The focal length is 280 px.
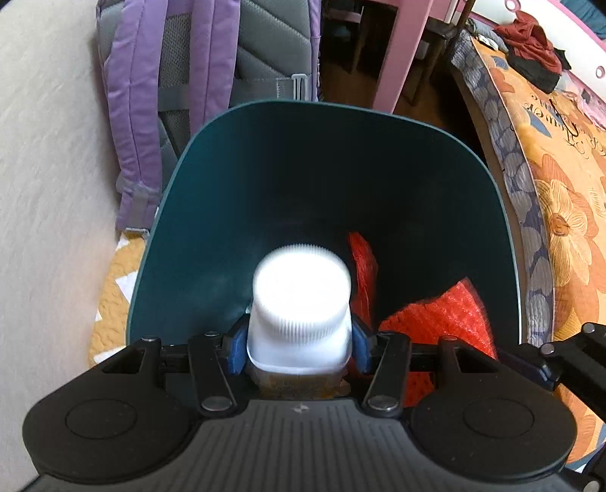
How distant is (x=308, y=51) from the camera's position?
0.273 m

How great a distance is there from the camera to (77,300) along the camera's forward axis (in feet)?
1.129

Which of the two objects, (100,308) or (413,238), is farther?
(100,308)

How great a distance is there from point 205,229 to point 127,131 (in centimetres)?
21.1

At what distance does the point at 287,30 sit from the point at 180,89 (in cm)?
14.5

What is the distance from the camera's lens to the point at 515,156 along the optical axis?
0.655m

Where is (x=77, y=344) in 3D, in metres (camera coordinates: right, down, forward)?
(-0.366, 0.154, 0.340)

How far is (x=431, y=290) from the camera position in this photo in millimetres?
240

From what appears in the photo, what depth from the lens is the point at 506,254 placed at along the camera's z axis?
147 mm

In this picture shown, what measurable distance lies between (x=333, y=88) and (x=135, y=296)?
4.322 ft

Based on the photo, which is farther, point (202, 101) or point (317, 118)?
point (202, 101)

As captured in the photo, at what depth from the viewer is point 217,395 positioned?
0.205ft

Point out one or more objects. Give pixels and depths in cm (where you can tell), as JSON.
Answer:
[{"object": "pink desk leg", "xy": [397, 56], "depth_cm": 46.0}, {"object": "dark teal bin", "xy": [197, 181], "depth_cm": 18.0}, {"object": "white bottle", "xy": [301, 321], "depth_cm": 9.5}, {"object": "orange-red foam net", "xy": [439, 321]}, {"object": "flowered quilt", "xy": [560, 196]}]

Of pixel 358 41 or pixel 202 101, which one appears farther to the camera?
pixel 358 41

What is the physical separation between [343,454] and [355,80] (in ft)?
4.816

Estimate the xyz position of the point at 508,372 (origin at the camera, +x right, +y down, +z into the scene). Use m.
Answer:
(0.061, 0.036, 0.060)

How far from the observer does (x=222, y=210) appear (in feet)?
0.748

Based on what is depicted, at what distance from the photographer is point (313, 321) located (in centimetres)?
9.5
